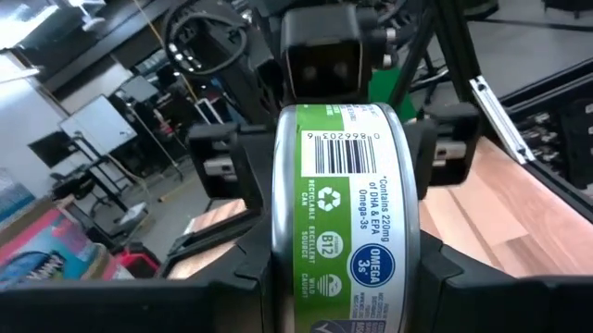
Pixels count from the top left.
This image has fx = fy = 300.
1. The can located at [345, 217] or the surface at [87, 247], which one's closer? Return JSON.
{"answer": "can located at [345, 217]"}
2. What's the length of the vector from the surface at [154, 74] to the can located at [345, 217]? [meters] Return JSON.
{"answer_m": 4.90}
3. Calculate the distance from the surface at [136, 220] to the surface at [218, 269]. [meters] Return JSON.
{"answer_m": 4.31}
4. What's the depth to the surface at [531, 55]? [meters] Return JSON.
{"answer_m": 2.36}
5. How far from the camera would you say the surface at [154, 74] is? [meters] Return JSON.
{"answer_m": 4.28}
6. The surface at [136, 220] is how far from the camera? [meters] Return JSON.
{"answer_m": 3.79}
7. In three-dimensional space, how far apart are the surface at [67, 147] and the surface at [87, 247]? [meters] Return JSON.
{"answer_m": 4.42}
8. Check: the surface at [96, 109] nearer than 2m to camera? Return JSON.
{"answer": false}
